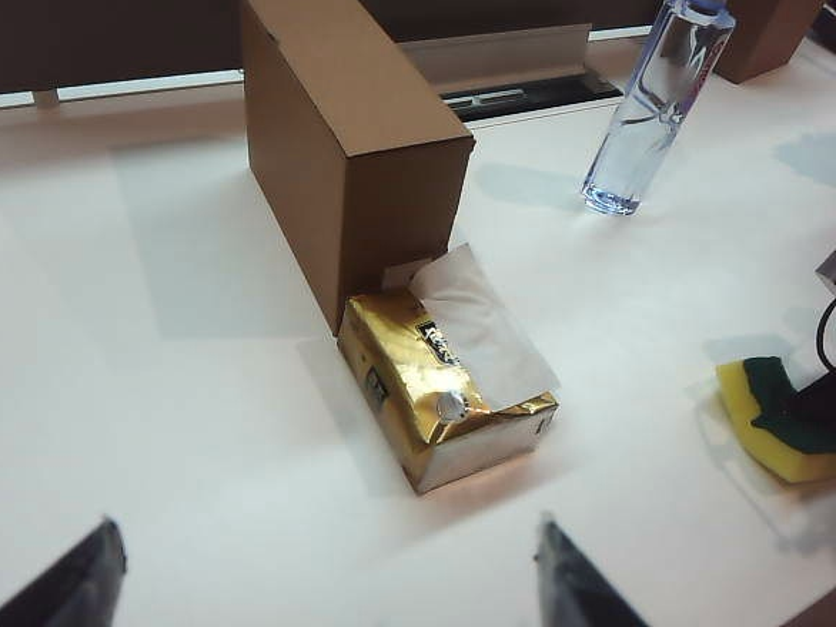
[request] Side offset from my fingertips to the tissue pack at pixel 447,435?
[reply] Right: 4 centimetres
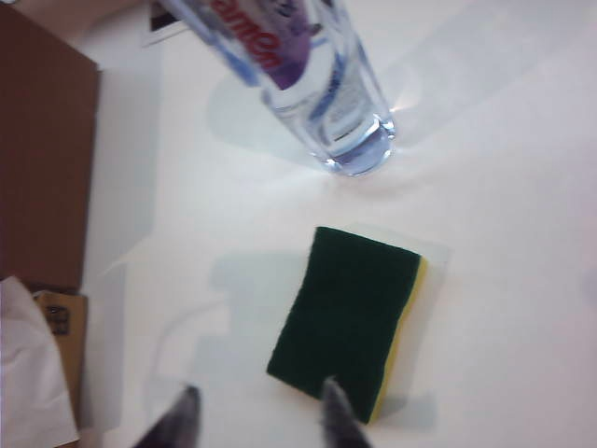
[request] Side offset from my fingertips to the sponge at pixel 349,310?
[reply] Right: 3 centimetres
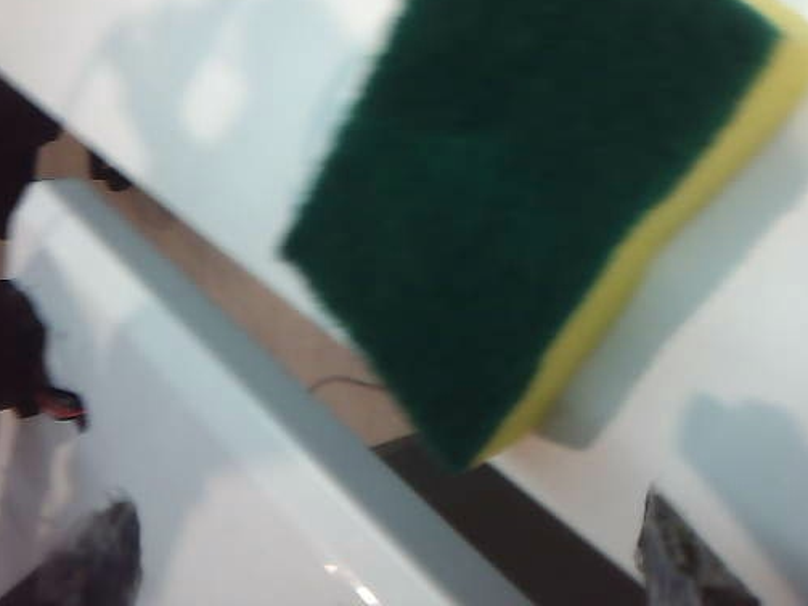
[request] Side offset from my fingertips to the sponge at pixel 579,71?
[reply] Right: 3 centimetres
